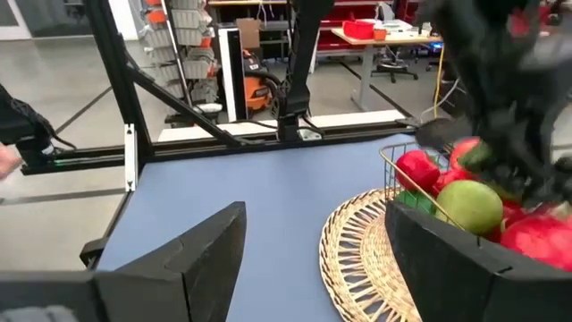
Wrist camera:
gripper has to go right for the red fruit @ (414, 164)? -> yes
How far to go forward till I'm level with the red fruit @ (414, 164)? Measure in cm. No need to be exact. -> ~32 cm
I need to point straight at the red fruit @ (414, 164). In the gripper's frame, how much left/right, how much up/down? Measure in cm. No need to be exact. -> 18 cm to the right, 10 cm down
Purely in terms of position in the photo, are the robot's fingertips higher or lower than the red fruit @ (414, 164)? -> lower
